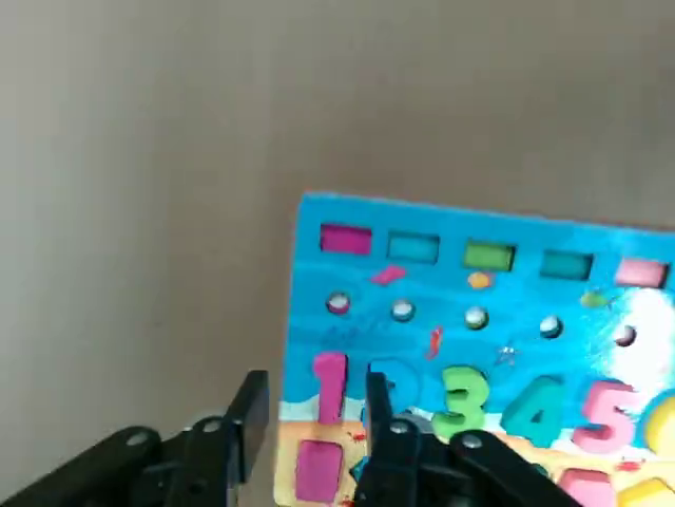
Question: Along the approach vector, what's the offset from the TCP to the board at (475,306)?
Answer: 3.4 centimeters.

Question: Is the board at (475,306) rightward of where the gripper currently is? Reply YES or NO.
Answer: YES.

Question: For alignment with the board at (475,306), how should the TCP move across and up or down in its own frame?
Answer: Right by 6.9 centimeters and up by 2.5 centimeters.

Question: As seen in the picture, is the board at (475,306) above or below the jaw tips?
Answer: Above.

